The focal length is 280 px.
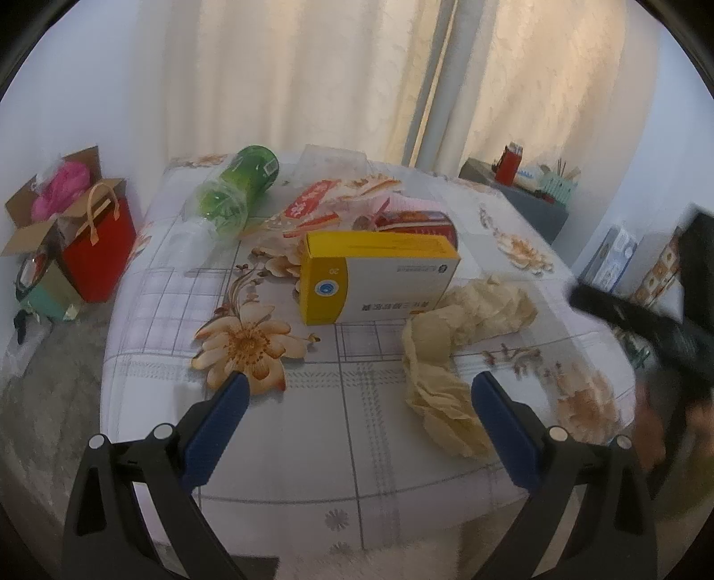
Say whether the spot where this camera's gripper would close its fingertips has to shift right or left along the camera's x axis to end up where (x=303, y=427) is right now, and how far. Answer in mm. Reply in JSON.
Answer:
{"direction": "left", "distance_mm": 34}

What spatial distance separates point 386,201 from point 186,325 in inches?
8.03

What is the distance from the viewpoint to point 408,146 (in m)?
1.006

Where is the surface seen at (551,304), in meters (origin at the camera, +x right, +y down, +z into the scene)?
(0.257, 0.006, 0.298)

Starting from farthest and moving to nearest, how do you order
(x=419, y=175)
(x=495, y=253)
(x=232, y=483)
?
(x=419, y=175) → (x=495, y=253) → (x=232, y=483)

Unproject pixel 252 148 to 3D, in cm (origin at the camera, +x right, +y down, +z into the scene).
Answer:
(-14.0, -20.5, 31.1)

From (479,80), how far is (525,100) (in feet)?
1.147

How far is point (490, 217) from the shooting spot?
43.7cm

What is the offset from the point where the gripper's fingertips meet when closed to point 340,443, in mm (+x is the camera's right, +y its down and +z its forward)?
(-10, 57, 29)

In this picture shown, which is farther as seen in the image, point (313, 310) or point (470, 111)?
point (470, 111)

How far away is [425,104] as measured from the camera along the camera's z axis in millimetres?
867

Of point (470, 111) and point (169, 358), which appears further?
point (470, 111)

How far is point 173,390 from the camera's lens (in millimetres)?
156

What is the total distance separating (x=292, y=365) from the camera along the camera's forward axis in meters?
0.193

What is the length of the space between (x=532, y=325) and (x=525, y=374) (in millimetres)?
73

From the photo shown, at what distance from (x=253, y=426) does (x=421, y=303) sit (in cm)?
16.3

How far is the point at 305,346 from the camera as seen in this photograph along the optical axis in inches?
8.13

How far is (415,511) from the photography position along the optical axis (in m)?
0.136

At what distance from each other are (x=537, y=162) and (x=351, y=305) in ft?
4.787

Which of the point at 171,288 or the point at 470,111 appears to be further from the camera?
the point at 470,111

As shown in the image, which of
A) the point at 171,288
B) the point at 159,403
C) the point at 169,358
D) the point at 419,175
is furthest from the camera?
the point at 419,175

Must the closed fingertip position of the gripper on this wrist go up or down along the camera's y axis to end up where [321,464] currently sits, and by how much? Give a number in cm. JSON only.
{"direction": "down", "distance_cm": 6.7}

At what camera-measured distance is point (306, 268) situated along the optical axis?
0.608 feet

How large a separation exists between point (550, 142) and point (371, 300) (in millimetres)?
1532

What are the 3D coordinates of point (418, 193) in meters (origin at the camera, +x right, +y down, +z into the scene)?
(0.107, -0.187, 0.446)

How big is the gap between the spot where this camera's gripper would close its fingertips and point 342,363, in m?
0.074

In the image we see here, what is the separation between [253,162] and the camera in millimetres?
290
